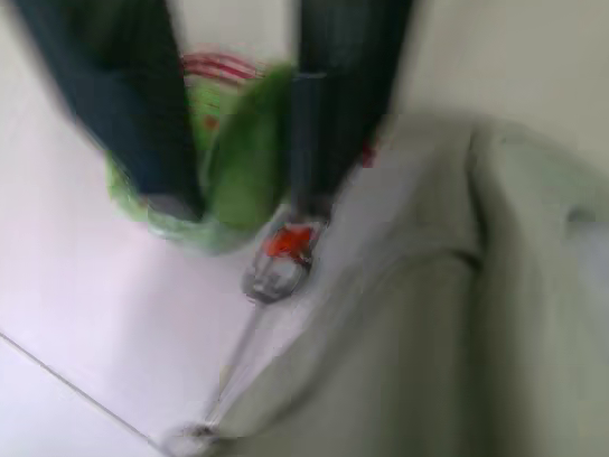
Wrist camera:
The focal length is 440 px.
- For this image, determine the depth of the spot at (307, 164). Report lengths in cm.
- About 7.2 cm.
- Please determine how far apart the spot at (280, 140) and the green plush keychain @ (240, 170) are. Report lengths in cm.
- About 1.0 cm.
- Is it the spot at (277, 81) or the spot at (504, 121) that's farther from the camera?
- The spot at (504, 121).
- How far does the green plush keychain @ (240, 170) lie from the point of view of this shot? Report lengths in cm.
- About 8.5 cm.
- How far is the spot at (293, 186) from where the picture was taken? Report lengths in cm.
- About 7.8 cm.
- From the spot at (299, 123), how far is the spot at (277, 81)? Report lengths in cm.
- About 1.8 cm.
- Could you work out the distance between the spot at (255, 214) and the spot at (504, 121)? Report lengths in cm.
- About 6.2 cm.
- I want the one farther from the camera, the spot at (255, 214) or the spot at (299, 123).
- The spot at (255, 214).
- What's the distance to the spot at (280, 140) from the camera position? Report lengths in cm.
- About 8.3 cm.
